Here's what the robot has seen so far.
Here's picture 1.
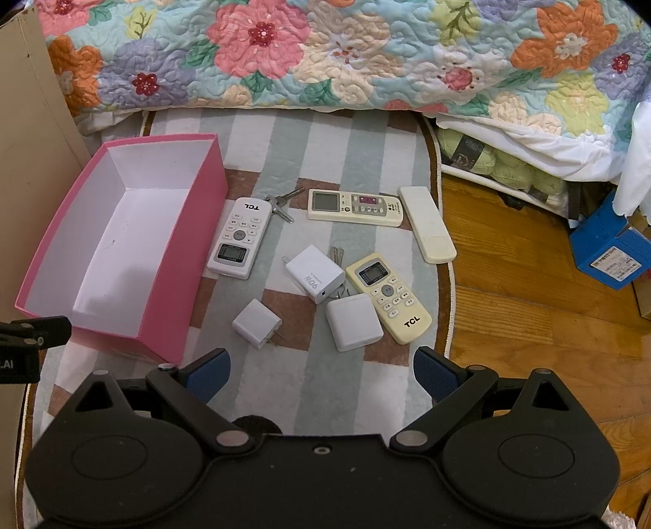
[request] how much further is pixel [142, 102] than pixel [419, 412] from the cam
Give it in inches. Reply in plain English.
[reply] Depth difference is 2.0 inches.
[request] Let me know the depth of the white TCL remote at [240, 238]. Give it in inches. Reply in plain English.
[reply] It's about 14.6 inches away.
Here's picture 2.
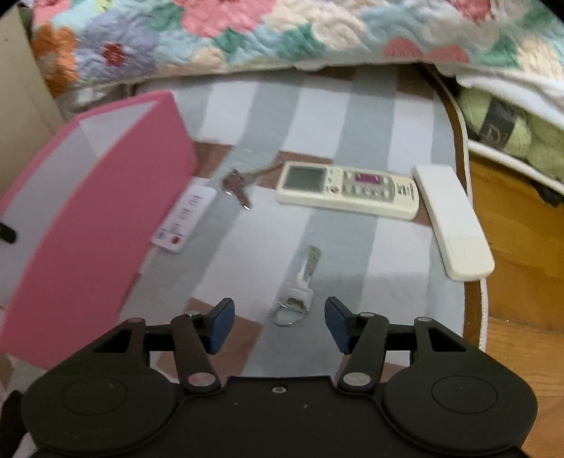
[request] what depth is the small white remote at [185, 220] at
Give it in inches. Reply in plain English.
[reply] I'd estimate 9.9 inches.
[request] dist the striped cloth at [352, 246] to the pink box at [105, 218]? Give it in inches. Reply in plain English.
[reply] About 8.2 inches, straight-line.
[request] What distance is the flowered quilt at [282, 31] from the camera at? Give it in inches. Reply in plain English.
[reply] It's about 9.2 inches away.
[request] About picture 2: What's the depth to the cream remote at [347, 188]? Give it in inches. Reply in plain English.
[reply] Roughly 9.3 inches.
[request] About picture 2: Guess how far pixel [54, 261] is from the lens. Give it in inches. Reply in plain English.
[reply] 5.2 inches from the camera.
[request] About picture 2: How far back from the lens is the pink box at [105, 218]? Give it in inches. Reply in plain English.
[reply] Approximately 7.0 inches.
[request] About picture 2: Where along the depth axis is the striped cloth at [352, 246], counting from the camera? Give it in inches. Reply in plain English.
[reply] Roughly 8.6 inches from the viewpoint.
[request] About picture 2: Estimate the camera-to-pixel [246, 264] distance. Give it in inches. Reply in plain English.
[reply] 8.7 inches from the camera.
